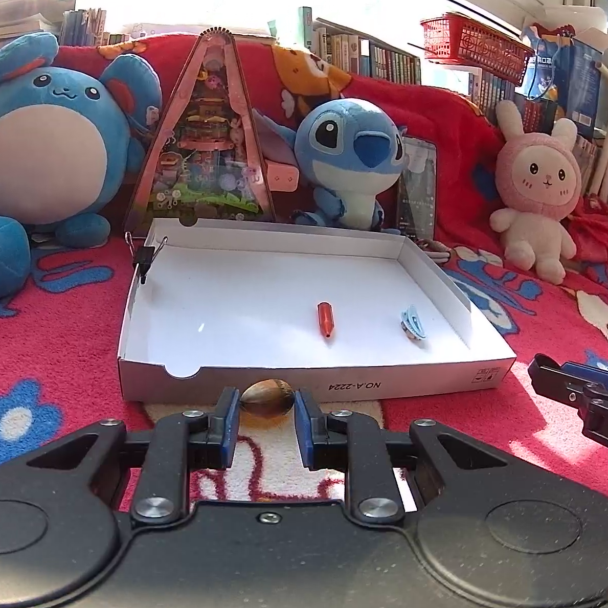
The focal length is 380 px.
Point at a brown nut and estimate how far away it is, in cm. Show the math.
Position in the image: (267, 397)
Opposite edges: (266, 380), (266, 418)
Span in the image = 418 − 380 = 38 px
Real span ≈ 1.6 cm
Depth = focal length × real span ÷ span in the image = 380 × 1.6 ÷ 38 = 16.0 cm
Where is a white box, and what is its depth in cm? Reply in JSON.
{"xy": [379, 387], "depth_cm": 25.0}
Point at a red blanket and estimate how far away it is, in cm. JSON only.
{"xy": [16, 350], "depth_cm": 23.5}
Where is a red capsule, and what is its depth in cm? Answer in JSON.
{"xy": [325, 320], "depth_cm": 31.8}
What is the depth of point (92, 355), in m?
0.25
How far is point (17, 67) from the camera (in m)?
0.27
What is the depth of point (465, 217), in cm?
58.3
